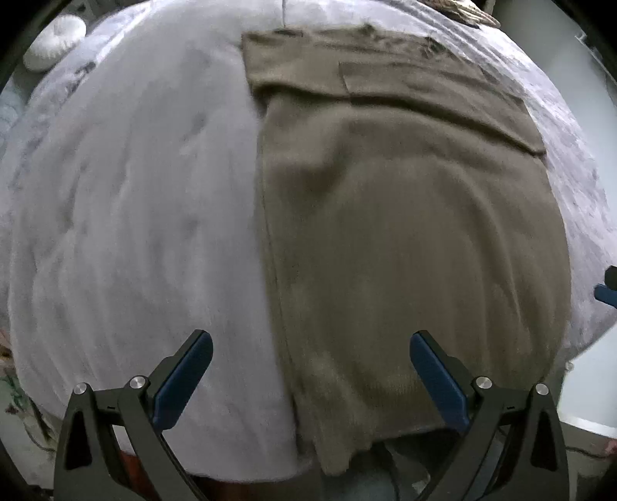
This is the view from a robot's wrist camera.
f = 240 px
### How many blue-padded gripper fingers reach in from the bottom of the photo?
There are two.

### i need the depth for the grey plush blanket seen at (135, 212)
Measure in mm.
177 mm.

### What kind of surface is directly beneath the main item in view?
It is a soft, pale grey, plush-looking covering.

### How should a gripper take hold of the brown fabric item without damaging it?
Pinch a fold or edge of the fabric gently and lift slowly so it doesn't snag or stretch.

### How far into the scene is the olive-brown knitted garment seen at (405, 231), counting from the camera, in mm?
184 mm.

